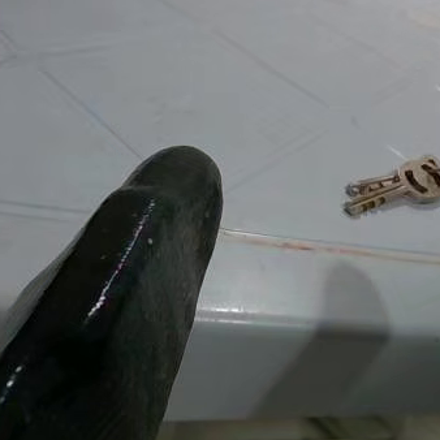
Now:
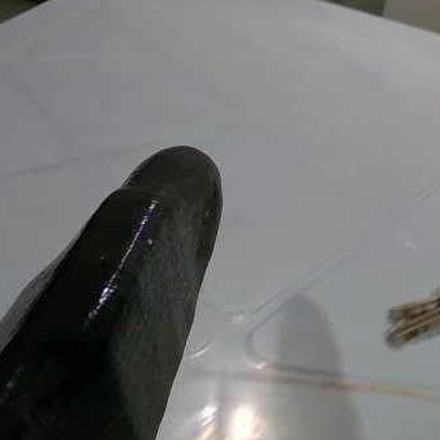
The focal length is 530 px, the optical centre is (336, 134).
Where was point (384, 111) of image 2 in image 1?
[346, 24]
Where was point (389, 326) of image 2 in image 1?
[347, 198]
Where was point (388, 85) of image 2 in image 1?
[350, 2]
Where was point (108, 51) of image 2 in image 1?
out of view
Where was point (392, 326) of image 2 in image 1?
[350, 198]
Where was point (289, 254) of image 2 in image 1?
[247, 139]
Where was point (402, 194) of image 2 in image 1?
[362, 92]
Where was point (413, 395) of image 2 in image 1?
[369, 255]
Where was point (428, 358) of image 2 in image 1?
[385, 226]
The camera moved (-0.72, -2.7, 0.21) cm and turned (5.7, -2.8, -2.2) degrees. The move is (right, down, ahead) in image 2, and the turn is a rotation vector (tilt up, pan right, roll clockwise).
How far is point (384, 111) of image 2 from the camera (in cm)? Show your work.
In image 1: (346, 24)
Lens distortion: small
With the camera's turn undone = (346, 24) rotated by (-5.7, 2.8, 2.2) degrees = (375, 79)
Disparity in y = 79 - 111 = -32 px
Pixels from centre = 79 - 134 = -55 px
Depth = (focal length · move down - pixels from centre · move ahead) / disparity = (530 · (-2.7) - (-55) · 0.21) / (-32) = (-1431 - (-11.55)) / (-32) = -1419.45 / (-32) = 44.4 cm
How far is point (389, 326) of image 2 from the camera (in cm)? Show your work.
In image 1: (347, 198)
Lens distortion: small
With the camera's turn undone = (347, 198) rotated by (-5.7, 2.8, 2.2) degrees = (370, 253)
Disparity in y = 253 - 326 = -73 px
Pixels from centre = 253 - 134 = 119 px
Depth = (focal length · move down - pixels from centre · move ahead) / disparity = (530 · (-2.7) - 119 · 0.21) / (-73) = (-1431 - 24.99) / (-73) = -1455.99 / (-73) = 19.9 cm
